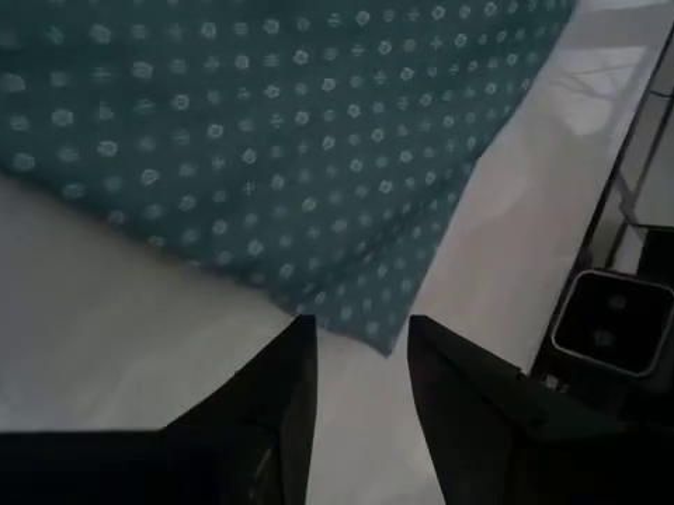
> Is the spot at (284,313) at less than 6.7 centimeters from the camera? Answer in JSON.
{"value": false}
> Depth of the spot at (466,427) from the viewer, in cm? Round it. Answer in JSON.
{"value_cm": 7}
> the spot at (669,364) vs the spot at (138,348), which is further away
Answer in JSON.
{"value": "spot at (669,364)"}
